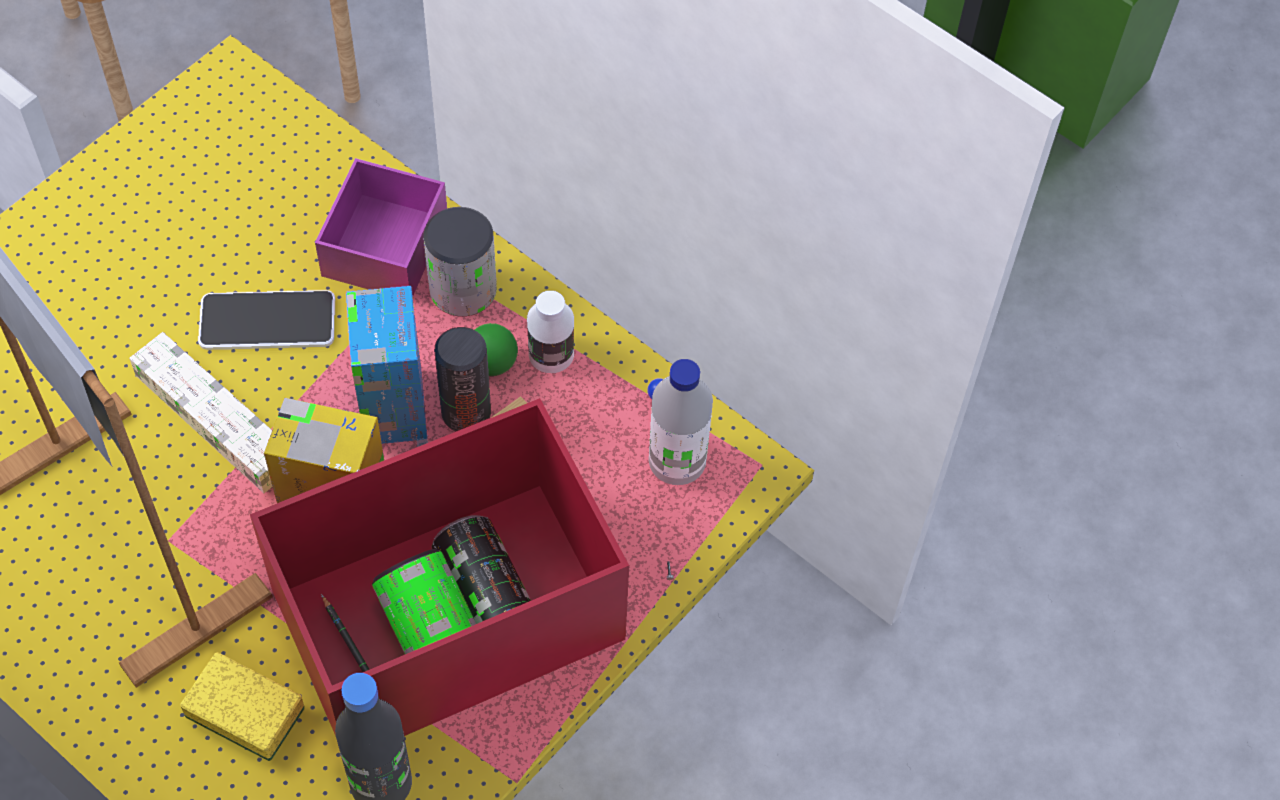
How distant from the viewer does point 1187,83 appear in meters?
3.63

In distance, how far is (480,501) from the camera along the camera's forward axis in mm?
2112

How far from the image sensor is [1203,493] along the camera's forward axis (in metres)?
3.21

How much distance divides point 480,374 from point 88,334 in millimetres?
460

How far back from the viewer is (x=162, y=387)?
215.3 cm

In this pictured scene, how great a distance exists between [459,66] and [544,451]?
934 mm

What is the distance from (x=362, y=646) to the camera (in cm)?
204.7

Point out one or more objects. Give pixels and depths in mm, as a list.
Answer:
- pen (345, 635): 2026 mm
- box (205, 407): 2142 mm

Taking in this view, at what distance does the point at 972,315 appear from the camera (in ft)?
7.77

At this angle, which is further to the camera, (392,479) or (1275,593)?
(1275,593)

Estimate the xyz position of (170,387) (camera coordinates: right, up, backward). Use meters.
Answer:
(-0.492, 0.013, -2.153)

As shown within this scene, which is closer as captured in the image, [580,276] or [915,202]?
[915,202]

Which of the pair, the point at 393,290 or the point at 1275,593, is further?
the point at 1275,593

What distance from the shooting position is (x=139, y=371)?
2.18 meters

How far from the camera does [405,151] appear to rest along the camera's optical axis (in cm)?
350.6

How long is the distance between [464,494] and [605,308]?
972mm

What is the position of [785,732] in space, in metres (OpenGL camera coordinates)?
(0.212, -0.484, -2.989)

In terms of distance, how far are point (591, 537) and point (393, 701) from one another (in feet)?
0.81
